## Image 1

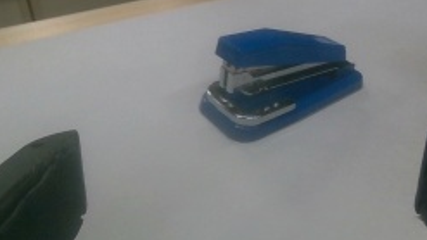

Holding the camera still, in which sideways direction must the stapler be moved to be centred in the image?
Left.

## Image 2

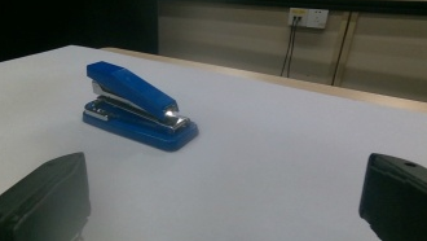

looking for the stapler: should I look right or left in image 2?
Left.

